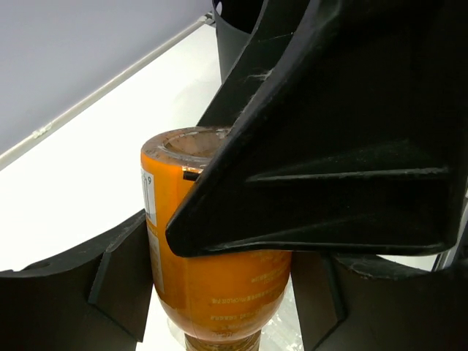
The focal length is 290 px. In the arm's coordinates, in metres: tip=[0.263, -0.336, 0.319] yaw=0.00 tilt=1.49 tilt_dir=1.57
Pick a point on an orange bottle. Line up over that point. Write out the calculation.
Orange bottle: at (221, 297)
Going straight down, the gripper lands at: (233, 312)
Offset right in the image: about 0.001 m
Offset up in the image: about -0.049 m, after correcting for the viewing angle (in raw pixels, the point is above the landing spot)
Image right, in the arm's axes = (cos(yaw), sin(yaw)) = (cos(0.00), sin(0.00)) = (1.000, 0.000)
Image up, in the arm's axes = (-sin(yaw), cos(yaw)) = (0.000, 1.000)
Move = offset right * image right + offset up * image up = 0.001 * (1.000, 0.000) + (-0.049) * (0.000, 1.000) = (0.001, -0.049) m
Target = tip + move = (0.263, -0.336) + (0.001, -0.049) = (0.264, -0.385) m
Distance to move = sqrt(0.001^2 + (-0.049)^2) = 0.049 m
Lined up to begin with (within 0.02 m)? 0.049 >= 0.02, so no
